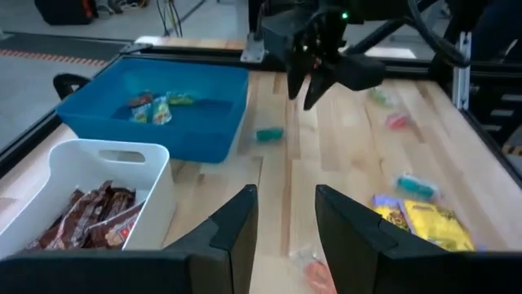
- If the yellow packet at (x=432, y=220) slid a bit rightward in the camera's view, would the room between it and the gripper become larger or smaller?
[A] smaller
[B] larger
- B
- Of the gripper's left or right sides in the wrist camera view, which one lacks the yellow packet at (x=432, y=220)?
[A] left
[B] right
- A
